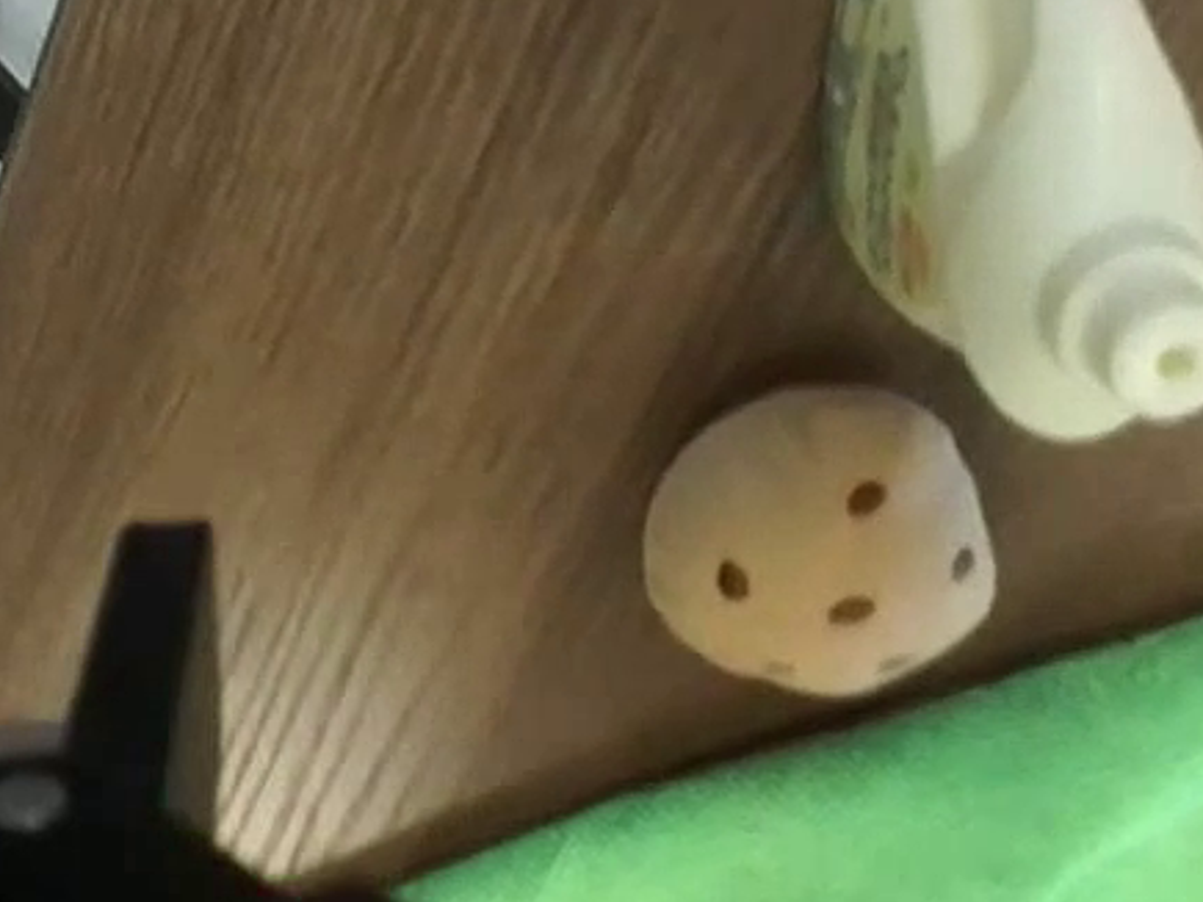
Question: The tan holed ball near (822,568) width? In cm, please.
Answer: approximately 5.2cm

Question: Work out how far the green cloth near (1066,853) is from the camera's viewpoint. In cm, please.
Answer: approximately 33.2cm

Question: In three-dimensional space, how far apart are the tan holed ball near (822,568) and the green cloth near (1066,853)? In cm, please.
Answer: approximately 7.5cm

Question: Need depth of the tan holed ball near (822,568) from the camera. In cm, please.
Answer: approximately 29.9cm

